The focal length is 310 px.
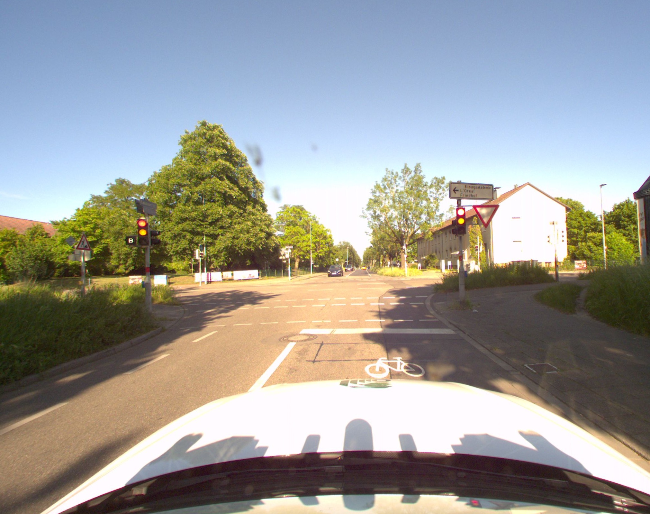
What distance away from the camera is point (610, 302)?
613cm

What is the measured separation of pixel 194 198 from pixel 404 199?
67.6 ft

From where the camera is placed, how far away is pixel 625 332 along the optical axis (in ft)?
17.1

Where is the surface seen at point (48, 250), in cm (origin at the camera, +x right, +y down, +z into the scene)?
(-2912, -62, 3698)

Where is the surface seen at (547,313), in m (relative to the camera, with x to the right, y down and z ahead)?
(5.63, 1.39, 7.24)

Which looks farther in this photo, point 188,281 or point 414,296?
point 188,281

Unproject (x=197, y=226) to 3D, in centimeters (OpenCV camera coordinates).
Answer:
(-1189, -279, 3125)

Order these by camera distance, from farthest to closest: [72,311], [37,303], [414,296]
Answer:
[414,296] → [37,303] → [72,311]

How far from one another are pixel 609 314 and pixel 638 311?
0.79 metres

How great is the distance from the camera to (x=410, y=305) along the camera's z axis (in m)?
10.5

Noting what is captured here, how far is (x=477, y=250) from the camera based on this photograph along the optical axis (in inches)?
1099

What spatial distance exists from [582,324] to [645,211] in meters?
14.0

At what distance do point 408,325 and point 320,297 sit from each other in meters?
7.15

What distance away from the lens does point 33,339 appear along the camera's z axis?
5449 mm

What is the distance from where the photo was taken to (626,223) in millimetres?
29714

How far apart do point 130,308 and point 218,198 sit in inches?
1011

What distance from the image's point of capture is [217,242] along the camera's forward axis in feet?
106

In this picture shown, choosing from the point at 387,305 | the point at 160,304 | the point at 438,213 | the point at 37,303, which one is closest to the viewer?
the point at 37,303

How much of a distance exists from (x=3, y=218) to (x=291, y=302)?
60079mm

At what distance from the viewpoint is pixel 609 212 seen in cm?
3367

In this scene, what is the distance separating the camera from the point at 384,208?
35.7 metres

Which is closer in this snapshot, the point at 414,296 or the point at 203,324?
the point at 203,324
